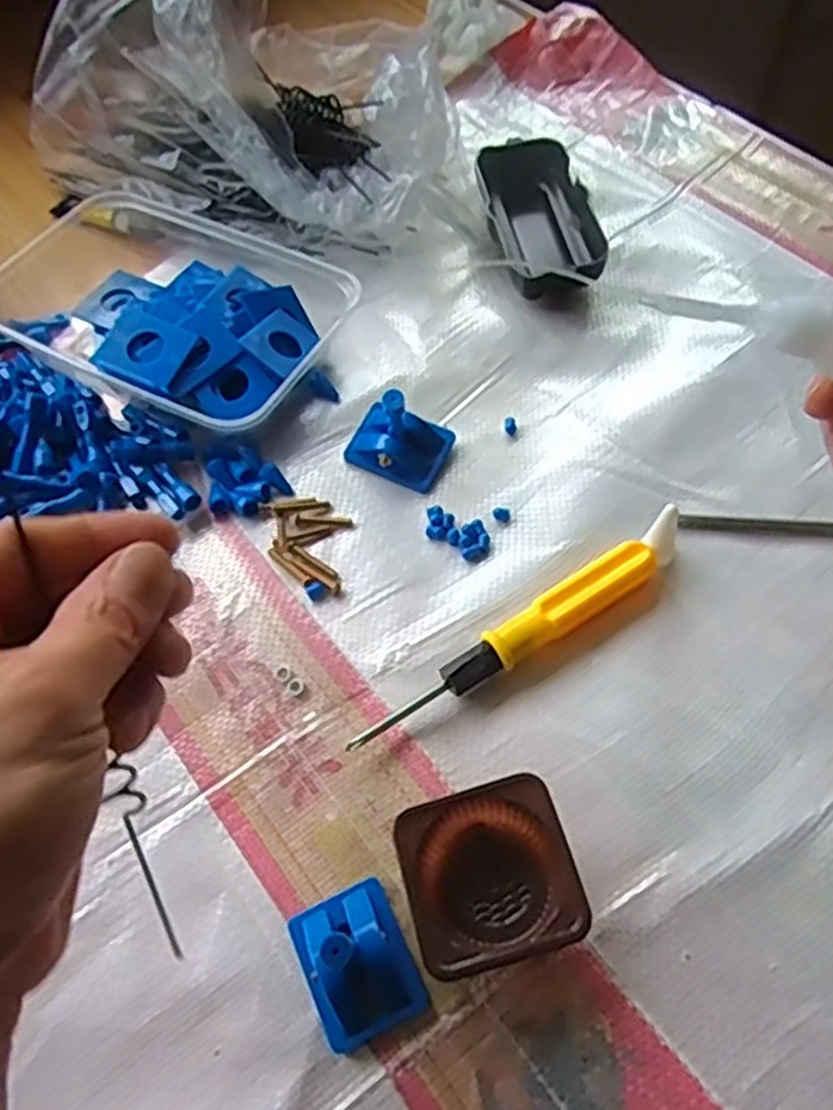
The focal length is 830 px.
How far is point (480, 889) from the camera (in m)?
0.263
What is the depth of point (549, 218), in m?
0.432
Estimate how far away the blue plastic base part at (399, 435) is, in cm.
38.2
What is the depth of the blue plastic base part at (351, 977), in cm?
27.1
